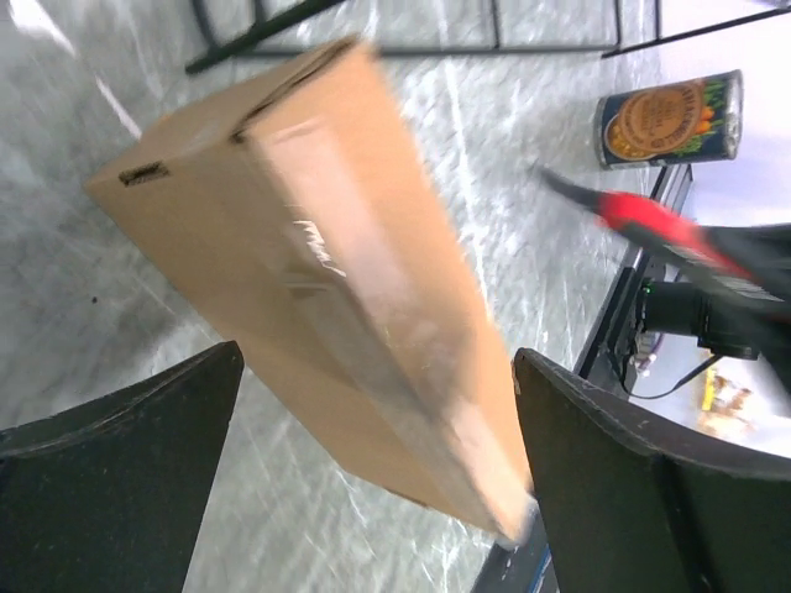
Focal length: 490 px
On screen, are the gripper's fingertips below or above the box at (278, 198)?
below

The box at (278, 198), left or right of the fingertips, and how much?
19 millimetres to the left

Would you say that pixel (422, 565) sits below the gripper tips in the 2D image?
yes

